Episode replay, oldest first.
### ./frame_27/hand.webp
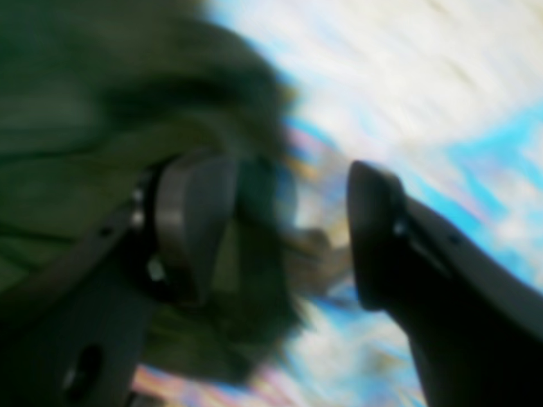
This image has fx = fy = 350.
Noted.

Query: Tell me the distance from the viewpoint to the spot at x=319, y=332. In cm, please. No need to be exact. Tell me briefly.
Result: It's roughly 16 centimetres from the lens.
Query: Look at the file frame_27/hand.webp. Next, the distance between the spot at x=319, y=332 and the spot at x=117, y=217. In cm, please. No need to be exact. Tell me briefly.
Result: 11 centimetres or so.
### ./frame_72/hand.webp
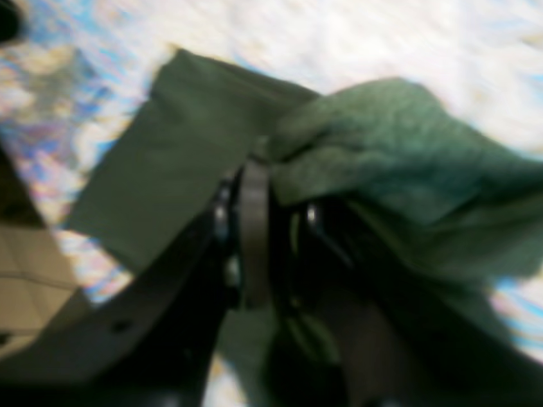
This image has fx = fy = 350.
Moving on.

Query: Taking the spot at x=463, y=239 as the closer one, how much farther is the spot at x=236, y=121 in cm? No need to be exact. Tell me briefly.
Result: Roughly 9 centimetres.
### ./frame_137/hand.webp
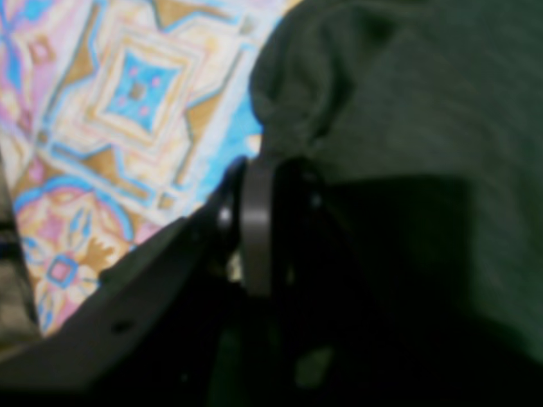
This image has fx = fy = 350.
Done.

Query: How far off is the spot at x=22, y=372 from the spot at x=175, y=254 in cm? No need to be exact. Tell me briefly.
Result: Approximately 4 centimetres.
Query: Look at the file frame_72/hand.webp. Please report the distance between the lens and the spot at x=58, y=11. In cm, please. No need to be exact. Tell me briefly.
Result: Roughly 37 centimetres.
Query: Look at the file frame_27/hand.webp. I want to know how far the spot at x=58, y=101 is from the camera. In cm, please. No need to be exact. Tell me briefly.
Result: Roughly 14 centimetres.
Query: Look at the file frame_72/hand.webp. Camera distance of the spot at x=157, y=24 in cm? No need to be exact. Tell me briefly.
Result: About 32 centimetres.
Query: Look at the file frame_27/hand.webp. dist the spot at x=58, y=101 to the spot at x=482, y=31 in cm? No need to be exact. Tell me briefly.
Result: About 16 centimetres apart.
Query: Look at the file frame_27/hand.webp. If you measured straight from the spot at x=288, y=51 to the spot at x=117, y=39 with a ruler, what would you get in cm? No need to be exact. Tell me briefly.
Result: About 6 centimetres, straight-line.
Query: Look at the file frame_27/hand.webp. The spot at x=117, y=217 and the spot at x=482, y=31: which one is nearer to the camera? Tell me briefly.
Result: The spot at x=117, y=217, by the look of it.
